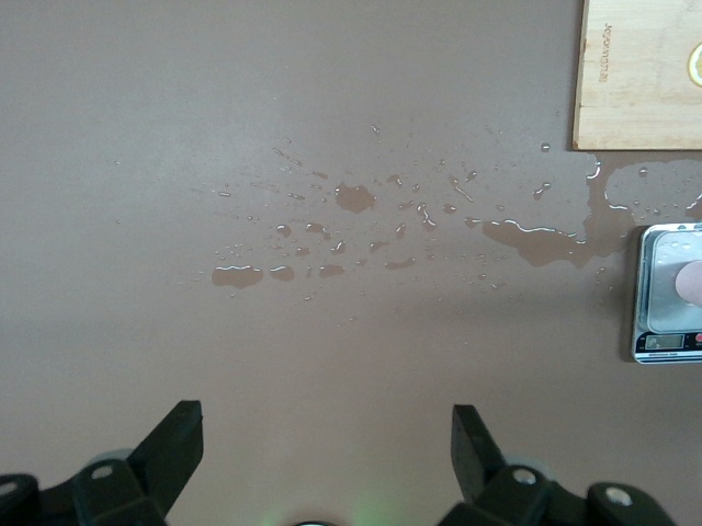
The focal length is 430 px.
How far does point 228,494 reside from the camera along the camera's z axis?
667 mm

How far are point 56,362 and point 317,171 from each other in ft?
1.57

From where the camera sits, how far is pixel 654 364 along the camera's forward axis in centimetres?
63.3

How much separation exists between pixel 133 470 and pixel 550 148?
60.5cm

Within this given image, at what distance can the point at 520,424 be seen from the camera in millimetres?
650

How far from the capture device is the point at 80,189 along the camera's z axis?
1.896ft

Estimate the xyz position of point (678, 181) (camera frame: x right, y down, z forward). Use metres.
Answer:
(0.449, -0.120, 0.584)

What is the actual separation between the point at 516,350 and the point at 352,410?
260 mm

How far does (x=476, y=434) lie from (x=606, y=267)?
1.907 feet

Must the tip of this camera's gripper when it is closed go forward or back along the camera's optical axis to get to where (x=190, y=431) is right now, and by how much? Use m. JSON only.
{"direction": "back", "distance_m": 0.025}

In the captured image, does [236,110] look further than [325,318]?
No

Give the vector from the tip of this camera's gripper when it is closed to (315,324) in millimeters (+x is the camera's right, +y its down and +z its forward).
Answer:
(-46, 21, 453)

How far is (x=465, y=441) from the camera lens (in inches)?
5.14

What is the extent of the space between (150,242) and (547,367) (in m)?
0.60

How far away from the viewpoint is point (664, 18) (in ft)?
1.75

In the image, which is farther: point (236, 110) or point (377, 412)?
point (377, 412)

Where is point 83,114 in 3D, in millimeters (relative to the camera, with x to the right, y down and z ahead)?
(-359, -204, 560)

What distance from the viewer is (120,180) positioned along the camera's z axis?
0.58 meters

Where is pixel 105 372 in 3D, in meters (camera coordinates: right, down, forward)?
(-0.370, 0.156, 0.628)

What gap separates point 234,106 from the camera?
1.839ft

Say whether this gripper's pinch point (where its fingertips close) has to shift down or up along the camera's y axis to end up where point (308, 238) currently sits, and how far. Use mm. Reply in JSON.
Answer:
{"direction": "up", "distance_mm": 103}

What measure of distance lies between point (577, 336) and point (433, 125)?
37.3 cm

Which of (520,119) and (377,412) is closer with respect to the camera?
(520,119)

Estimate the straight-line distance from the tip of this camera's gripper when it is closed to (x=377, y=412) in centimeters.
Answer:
50.7

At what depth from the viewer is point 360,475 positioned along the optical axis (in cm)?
66.3
